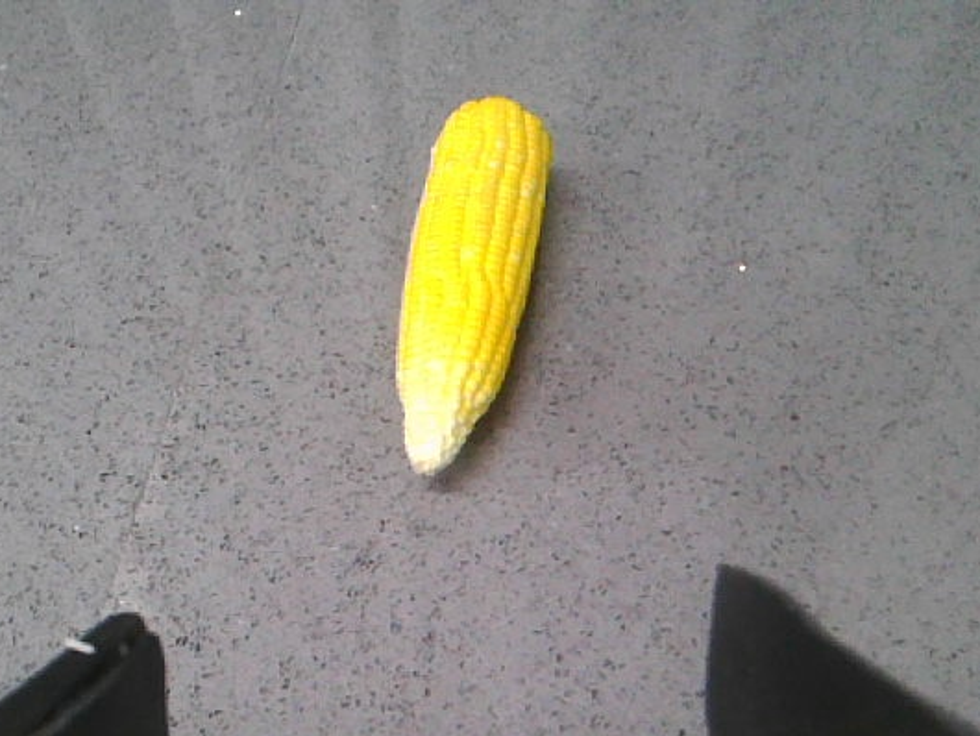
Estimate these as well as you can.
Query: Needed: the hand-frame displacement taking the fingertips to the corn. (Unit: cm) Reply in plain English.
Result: Getting the fingertips onto the corn requires moving 1.4 centimeters right, 1.4 centimeters up and 24.8 centimeters forward.
